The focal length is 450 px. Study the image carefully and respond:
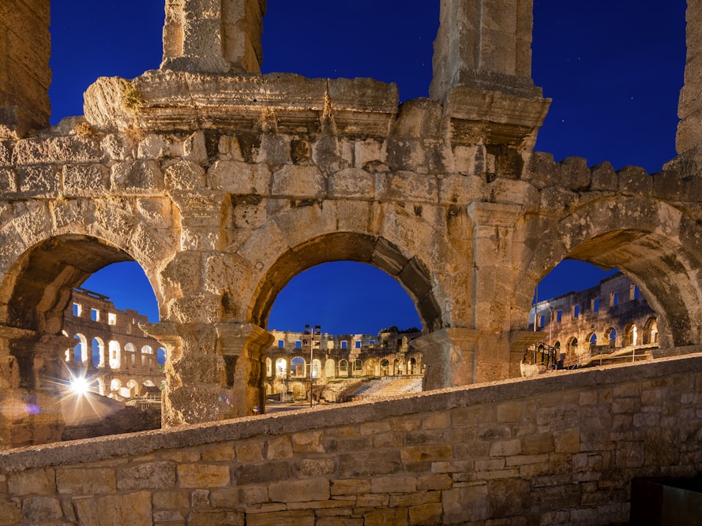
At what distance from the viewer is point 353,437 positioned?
9.14 feet

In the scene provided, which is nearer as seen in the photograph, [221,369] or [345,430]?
[345,430]

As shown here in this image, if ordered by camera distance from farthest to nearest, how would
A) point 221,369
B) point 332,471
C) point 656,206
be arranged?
point 656,206, point 221,369, point 332,471

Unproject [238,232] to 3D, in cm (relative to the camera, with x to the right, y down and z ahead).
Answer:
(-124, -34, 493)

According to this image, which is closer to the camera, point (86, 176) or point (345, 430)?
point (345, 430)

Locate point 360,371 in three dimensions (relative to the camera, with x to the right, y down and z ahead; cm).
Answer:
(60, 697, 2848)

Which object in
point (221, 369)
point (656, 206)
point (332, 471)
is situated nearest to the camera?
point (332, 471)

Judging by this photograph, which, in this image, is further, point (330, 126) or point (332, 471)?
point (330, 126)

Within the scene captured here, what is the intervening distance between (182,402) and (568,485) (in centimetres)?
360

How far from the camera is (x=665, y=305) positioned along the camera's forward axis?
689cm

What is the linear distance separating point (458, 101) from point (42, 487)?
4.89 m

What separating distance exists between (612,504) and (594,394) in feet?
2.48

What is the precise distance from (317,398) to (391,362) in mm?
5660

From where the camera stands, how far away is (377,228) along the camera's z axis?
5.03 metres

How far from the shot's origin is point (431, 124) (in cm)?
510

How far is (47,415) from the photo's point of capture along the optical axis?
18.2 ft

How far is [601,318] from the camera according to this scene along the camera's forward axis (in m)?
21.6

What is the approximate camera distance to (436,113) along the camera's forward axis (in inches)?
200

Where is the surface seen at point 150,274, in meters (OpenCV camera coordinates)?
(-2.22, 0.13, 4.93)

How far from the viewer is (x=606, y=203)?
5498 mm

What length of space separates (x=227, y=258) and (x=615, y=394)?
375cm

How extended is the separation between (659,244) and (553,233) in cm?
184

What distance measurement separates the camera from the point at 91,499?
2630 mm
